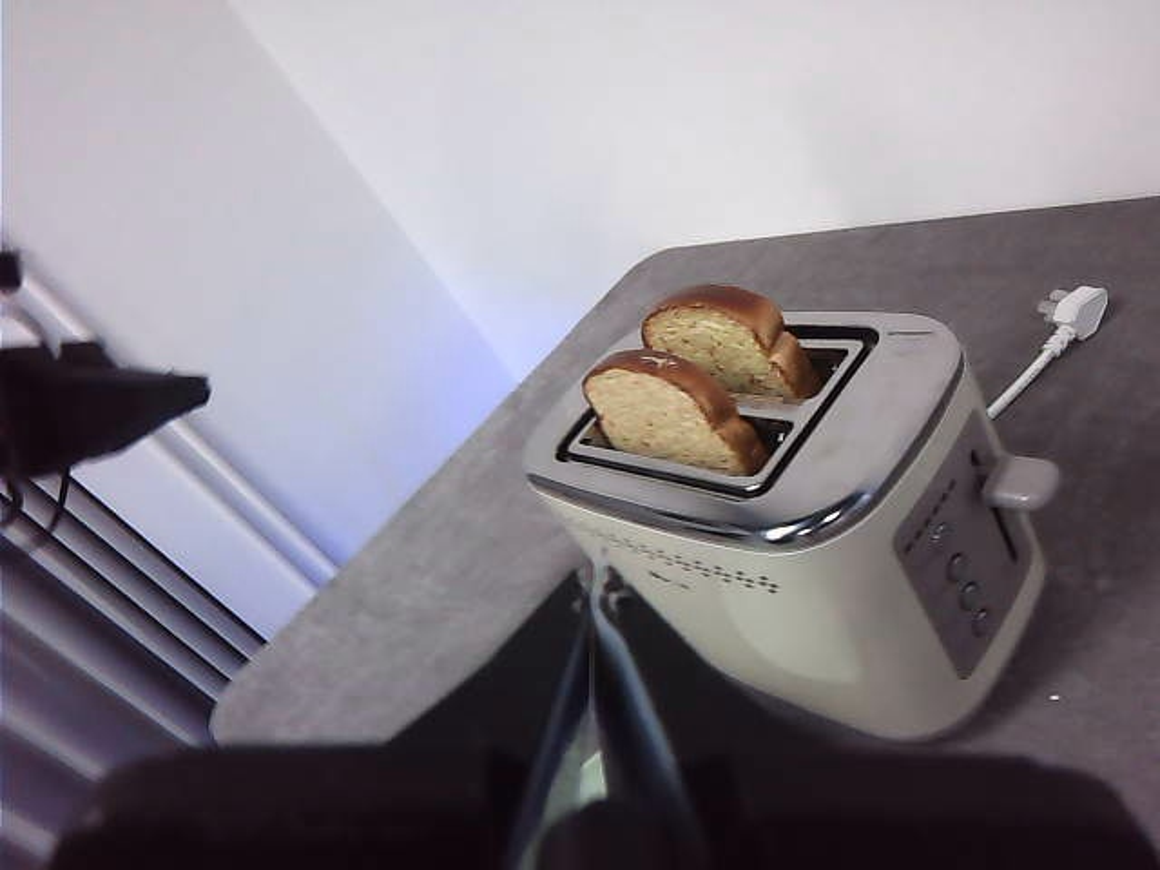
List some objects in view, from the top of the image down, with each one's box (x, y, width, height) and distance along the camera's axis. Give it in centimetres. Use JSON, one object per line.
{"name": "bread slice", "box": [642, 285, 179, 114], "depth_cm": 44.3}
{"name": "white power plug", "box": [988, 286, 119, 133], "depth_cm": 59.3}
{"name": "bread slice", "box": [584, 350, 184, 125], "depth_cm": 44.2}

